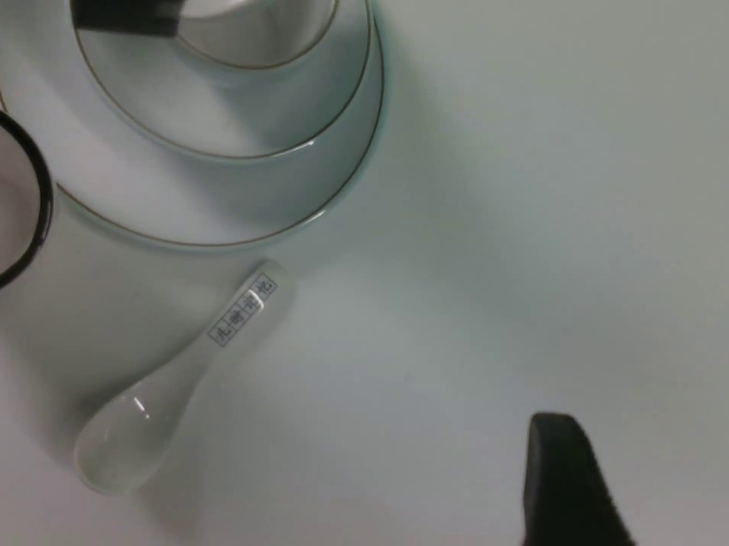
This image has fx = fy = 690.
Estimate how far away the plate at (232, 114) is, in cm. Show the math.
Real size ≈ 12.4 cm
Edges: (108, 101), (364, 71)
Apparent size = √((364 − 108)² + (101 − 71)²) = 258 px
Depth = focal length × real size / apparent size = 690 × 12.4 / 258 = 33.2 cm
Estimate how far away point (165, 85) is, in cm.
33.2
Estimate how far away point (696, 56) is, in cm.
44.4
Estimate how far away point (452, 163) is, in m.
0.389
